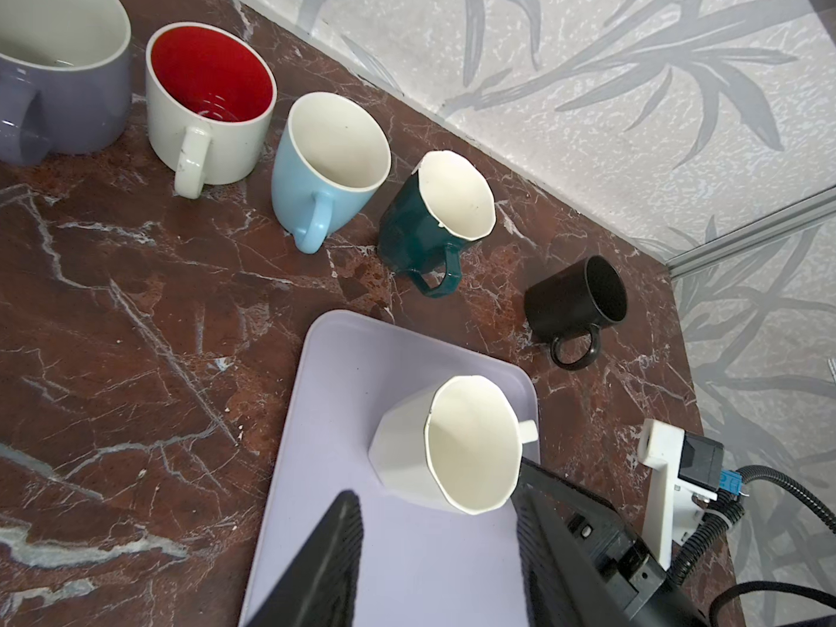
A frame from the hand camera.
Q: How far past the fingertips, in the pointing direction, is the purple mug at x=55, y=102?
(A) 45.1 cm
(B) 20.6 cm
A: B
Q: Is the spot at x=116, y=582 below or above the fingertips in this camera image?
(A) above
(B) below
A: B
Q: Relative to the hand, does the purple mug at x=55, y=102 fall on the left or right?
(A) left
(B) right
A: A
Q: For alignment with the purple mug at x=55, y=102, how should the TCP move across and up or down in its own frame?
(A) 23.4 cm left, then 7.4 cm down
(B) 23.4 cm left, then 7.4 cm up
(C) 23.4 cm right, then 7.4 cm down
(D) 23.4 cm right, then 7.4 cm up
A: B
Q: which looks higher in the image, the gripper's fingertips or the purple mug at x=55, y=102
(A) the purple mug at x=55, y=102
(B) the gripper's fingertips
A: A
